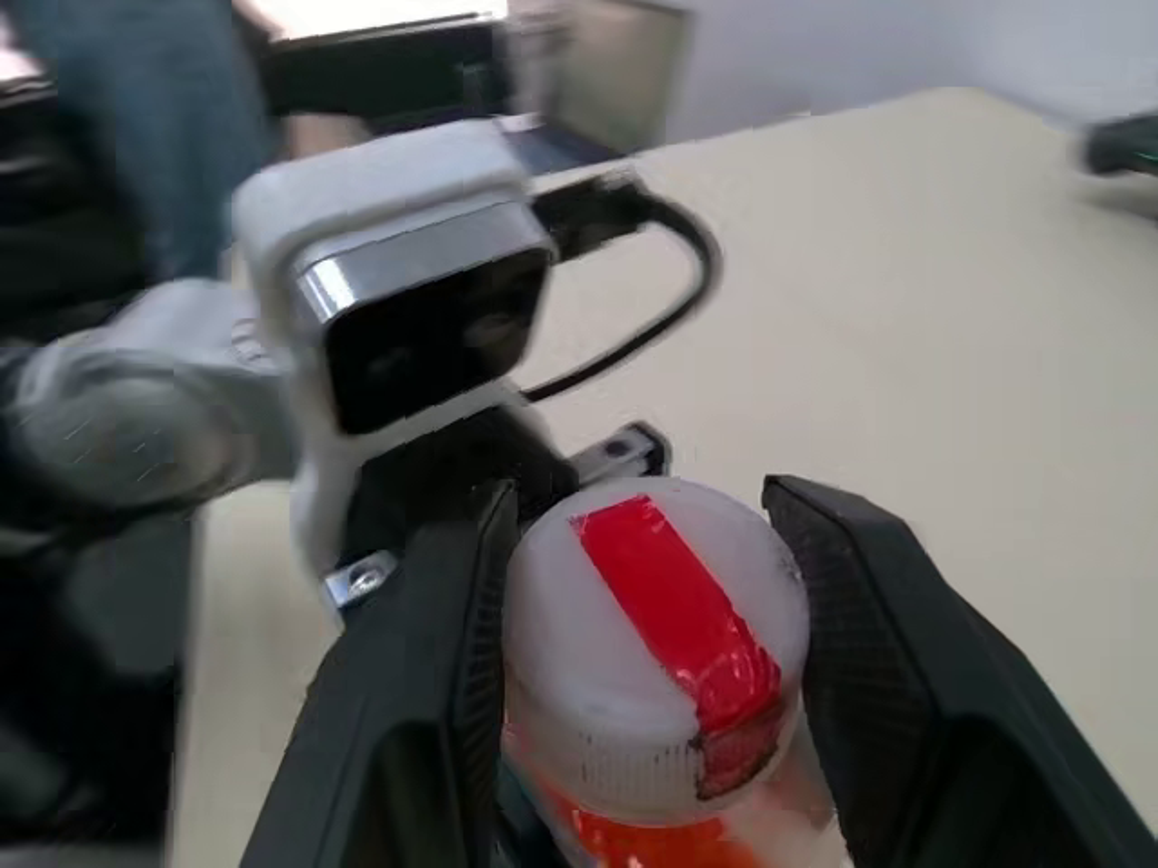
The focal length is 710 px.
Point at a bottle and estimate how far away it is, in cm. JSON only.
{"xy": [657, 624], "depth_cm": 7.8}
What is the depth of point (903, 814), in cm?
6.3
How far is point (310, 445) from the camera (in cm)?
14.9
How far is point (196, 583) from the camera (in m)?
0.333
